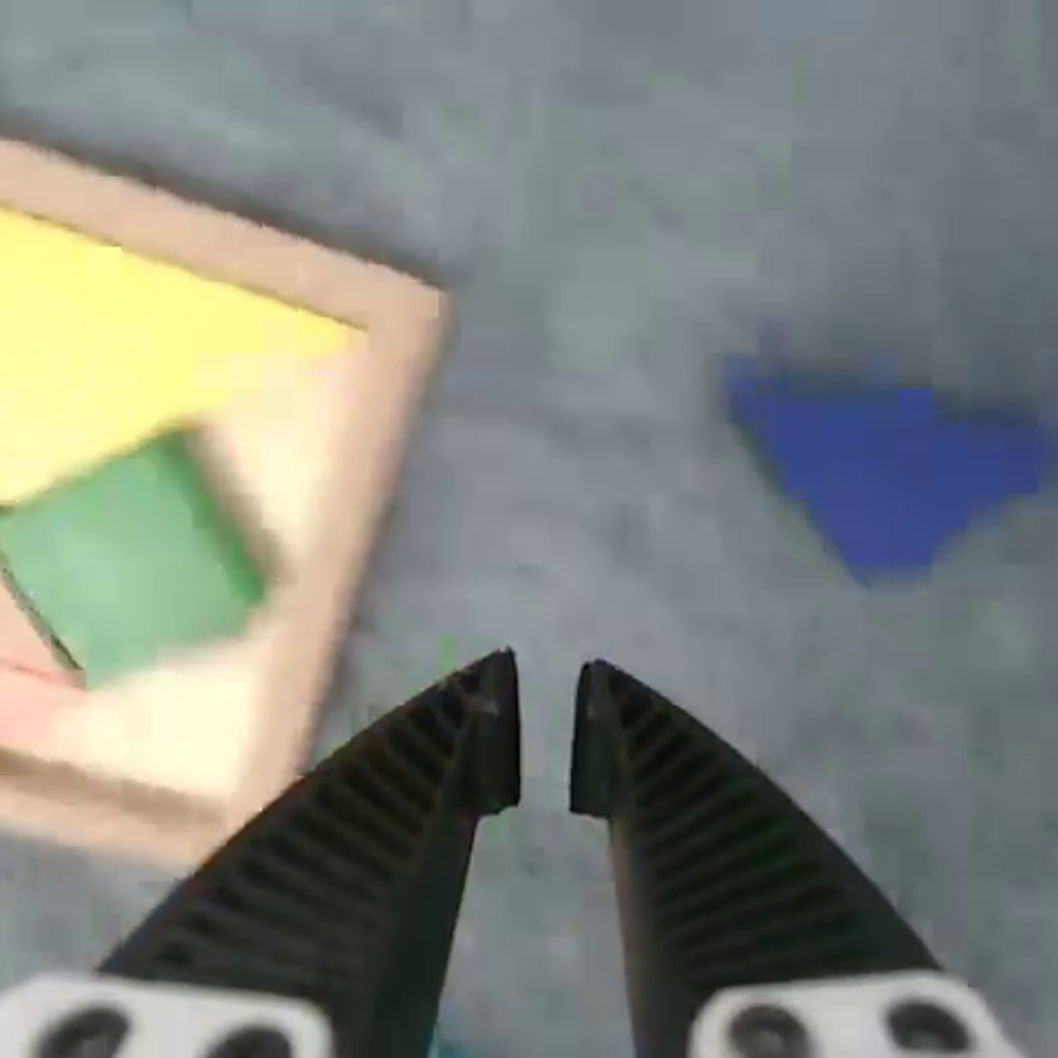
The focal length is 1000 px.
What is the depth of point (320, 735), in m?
0.199
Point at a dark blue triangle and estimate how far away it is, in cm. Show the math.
Position in the image: (889, 468)
Endpoints: (871, 575), (903, 386)
Span in pixels = √((903 - 871)² + (575 - 386)²) = 192 px
True span ≈ 3.6 cm
Distance = focal length × true span / span in pixels = 1000 × 3.6 / 192 = 18.8 cm
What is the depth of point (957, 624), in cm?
19.4
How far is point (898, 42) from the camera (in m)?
0.168
